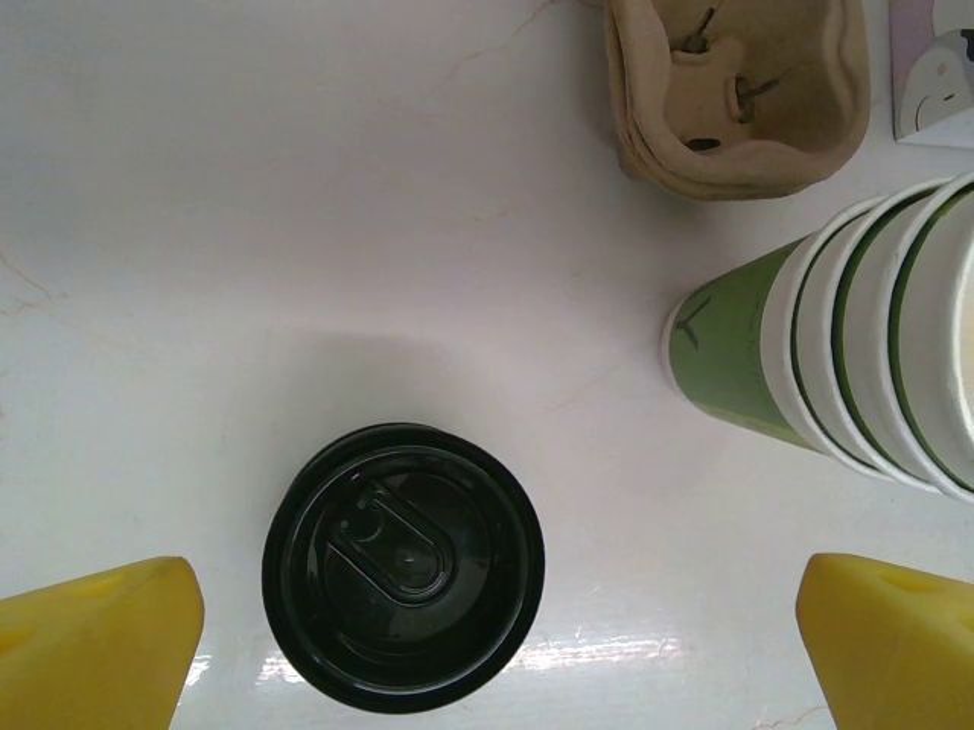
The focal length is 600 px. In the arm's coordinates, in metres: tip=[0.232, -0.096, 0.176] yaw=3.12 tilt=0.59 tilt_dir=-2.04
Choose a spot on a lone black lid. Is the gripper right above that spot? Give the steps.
Lone black lid: pixel (404, 566)
Going straight down, the gripper lands at: (403, 490)
Error right in the image ≈ 0.001 m
Error up in the image ≈ -0.027 m
Image right, in the arm's axes = (cos(yaw), sin(yaw)) = (cos(3.12), sin(3.12)) = (-1.000, 0.022)
Image up, in the arm's axes = (-sin(yaw), cos(yaw)) = (-0.022, -1.000)
Move = error right * image right + error up * image up = 0.001 * (-1.000, 0.022) + (-0.027) * (-0.022, -1.000) = (0.000, 0.027) m
Goal = tip + move = (0.232, -0.096) + (0.000, 0.027) = (0.232, -0.069) m
Distance to move = sqrt(0.000^2 + 0.027^2) = 0.027 m
Lined up (within 0.02 m)? 0.027 >= 0.02, so no
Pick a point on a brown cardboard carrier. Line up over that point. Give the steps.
Brown cardboard carrier: pixel (738, 90)
Going straight down, the gripper lands at: (403, 490)
Error right in the image ≈ 0.157 m
Error up in the image ≈ 0.173 m
Image right, in the arm's axes = (cos(yaw), sin(yaw)) = (cos(3.12), sin(3.12)) = (-1.000, 0.022)
Image up, in the arm's axes = (-sin(yaw), cos(yaw)) = (-0.022, -1.000)
Move = error right * image right + error up * image up = 0.157 * (-1.000, 0.022) + 0.173 * (-0.022, -1.000) = (-0.161, -0.170) m
Goal = tip + move = (0.232, -0.096) + (-0.161, -0.170) = (0.071, -0.266) m
Distance to move = sqrt((-0.161)^2 + (-0.170)^2) = 0.234 m
Lined up already (within 0.02 m)? 0.234 >= 0.02, so no
